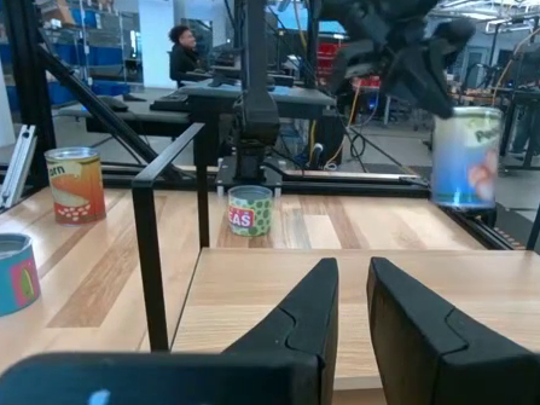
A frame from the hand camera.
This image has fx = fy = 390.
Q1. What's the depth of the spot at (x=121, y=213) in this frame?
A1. 65.8 cm

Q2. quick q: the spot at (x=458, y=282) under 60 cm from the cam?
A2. yes

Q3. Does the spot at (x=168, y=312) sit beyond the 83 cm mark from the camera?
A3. no

